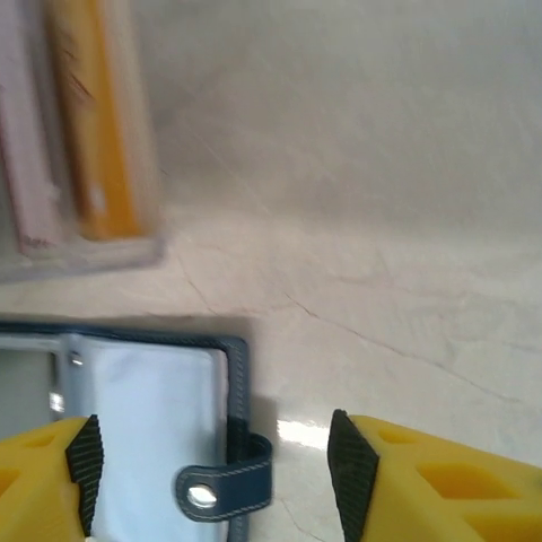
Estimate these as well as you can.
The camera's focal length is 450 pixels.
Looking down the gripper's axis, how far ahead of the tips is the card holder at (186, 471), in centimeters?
4.6 cm
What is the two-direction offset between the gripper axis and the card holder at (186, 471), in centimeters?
left 1.0 cm, down 6.6 cm
